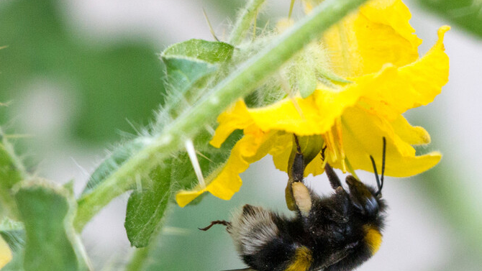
Q1. Sanity check: how long is the yellow flower at (344, 105) really, in inches? Number only.
A1. 1.2

Q2. Please tell me the depth of the bumblebee as seen from the camera. Report lengths in inches. Number only.
A2. 5.0

Q3. please estimate depth for the yellow flower at (344, 105)
Report lengths in inches. Number only.
A3. 4.0

Q4. What is the direct line distance between the bumblebee at (310, 229) and the yellow flower at (344, 105), in inches? Number only.
A4. 1.2

